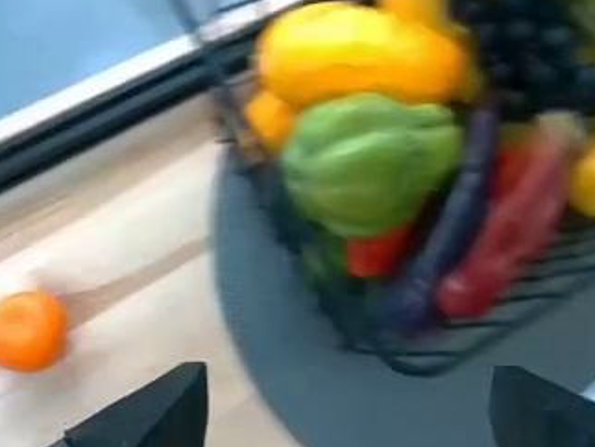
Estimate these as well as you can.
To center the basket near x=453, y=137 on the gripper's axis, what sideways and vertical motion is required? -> You'd move 2.6 inches to the right and 0.9 inches up.
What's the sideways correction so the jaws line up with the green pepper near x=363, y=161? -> Best guess: 0.5 inches to the right.
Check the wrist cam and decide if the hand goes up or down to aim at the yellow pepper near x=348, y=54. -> Up from the camera's view.
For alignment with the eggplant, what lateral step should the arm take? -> Close to 2.3 inches to the right.
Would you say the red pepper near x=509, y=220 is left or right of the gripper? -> It's right for the red pepper near x=509, y=220.
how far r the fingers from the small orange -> Roughly 10.0 inches.
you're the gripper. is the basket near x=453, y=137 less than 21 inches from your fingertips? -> Yes.
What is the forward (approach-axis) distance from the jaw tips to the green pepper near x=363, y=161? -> About 6.4 inches, forward only.
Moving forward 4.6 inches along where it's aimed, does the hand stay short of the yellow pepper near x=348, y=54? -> Yes.
